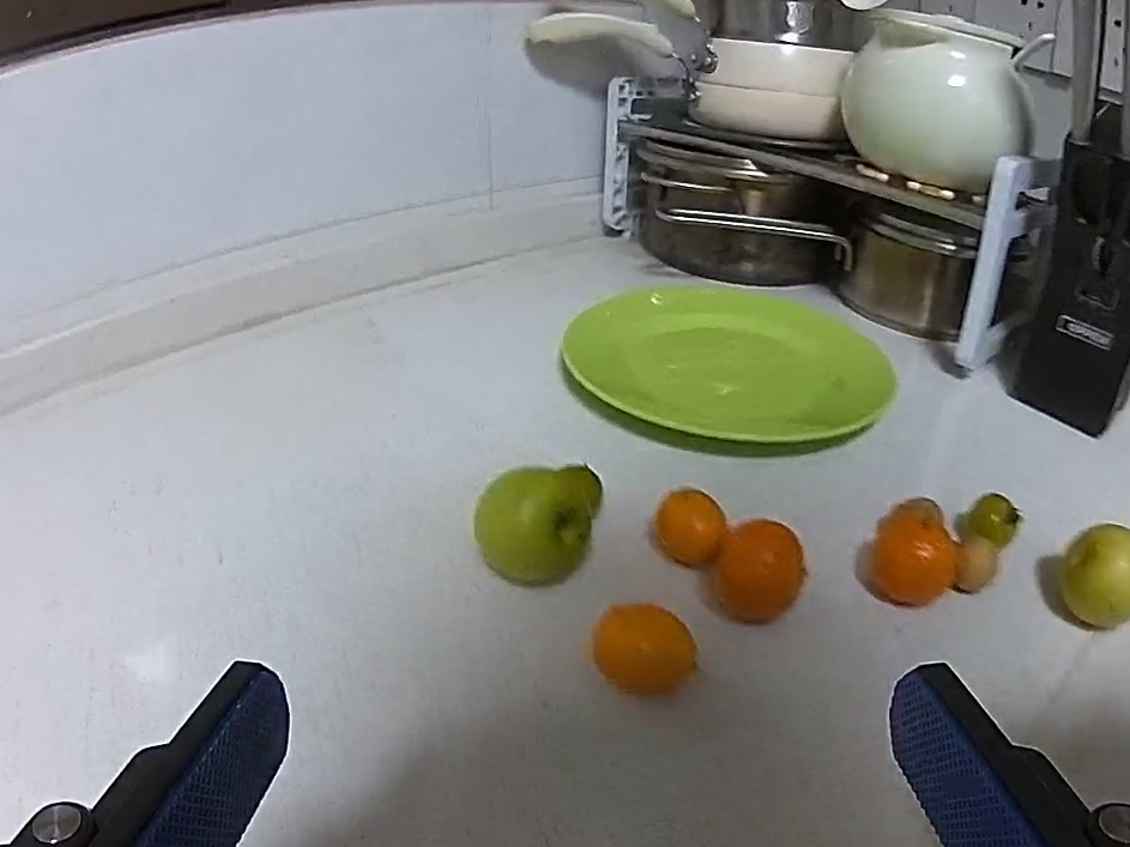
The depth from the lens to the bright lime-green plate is 0.496 meters.
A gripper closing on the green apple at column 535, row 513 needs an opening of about 0.049 meters.
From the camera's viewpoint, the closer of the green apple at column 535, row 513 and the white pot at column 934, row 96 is the green apple.
